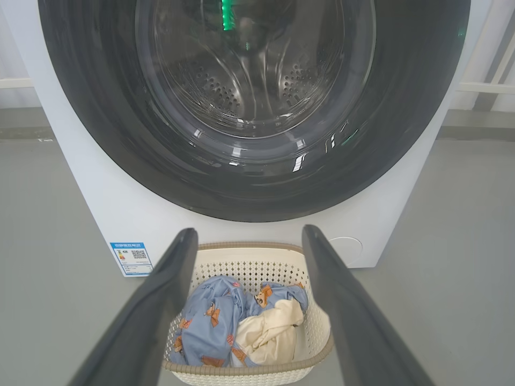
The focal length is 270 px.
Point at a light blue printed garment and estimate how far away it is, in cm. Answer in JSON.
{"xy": [213, 312], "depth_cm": 46.1}
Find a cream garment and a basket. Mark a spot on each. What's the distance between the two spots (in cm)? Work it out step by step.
Cream garment: at (265, 333), depth ≈ 43.9 cm
Basket: at (256, 263), depth ≈ 53.8 cm
Difference across the image ≈ 9.0 cm
Depth difference = 53.8 - 43.9 = 9.9 cm
Straight-line distance = sqrt(difference across the image^2 + depth difference^2) = sqrt(9.0^2 + 9.9^2) = 13.4 cm
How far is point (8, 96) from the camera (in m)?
1.162
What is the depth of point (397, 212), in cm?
50.8
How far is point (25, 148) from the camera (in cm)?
109.2
